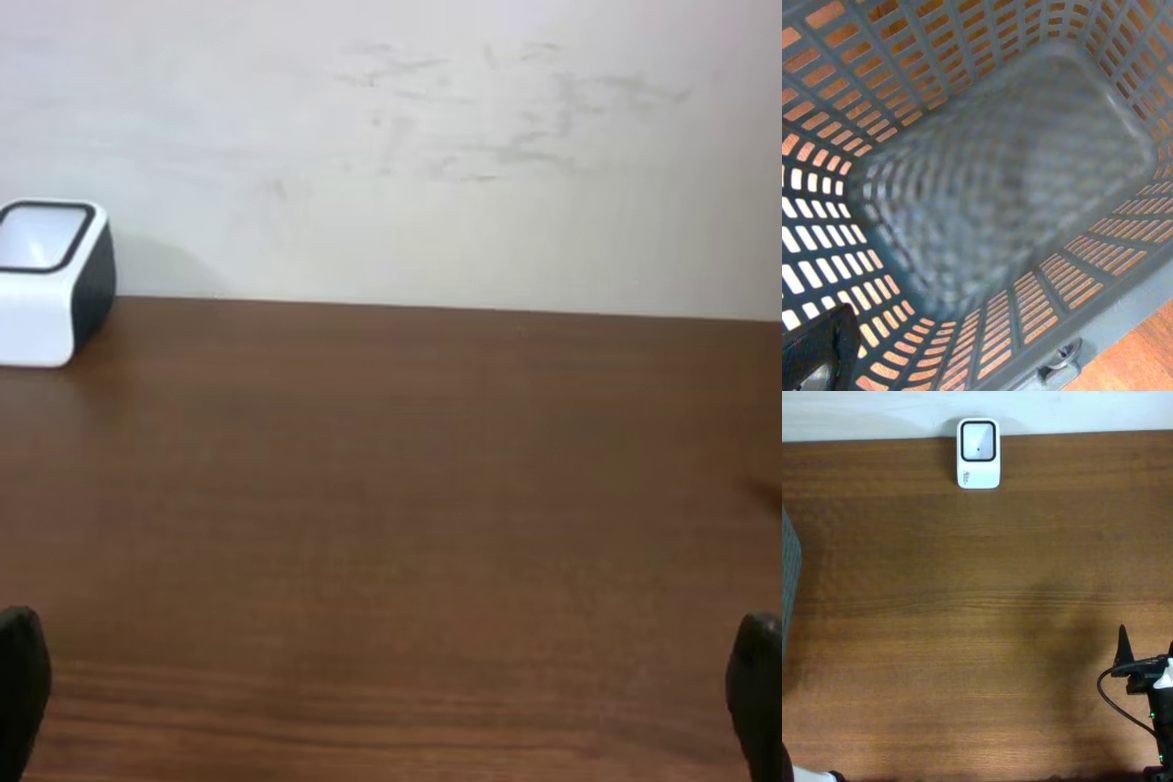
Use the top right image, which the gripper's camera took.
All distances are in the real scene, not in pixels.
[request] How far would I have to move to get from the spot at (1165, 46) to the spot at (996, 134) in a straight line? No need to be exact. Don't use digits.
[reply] Twenty-two centimetres.
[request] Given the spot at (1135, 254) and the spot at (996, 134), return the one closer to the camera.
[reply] The spot at (1135, 254).
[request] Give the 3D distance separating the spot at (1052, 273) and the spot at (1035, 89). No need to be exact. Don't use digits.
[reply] Twenty-five centimetres.
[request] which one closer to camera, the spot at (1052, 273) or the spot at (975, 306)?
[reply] The spot at (1052, 273).
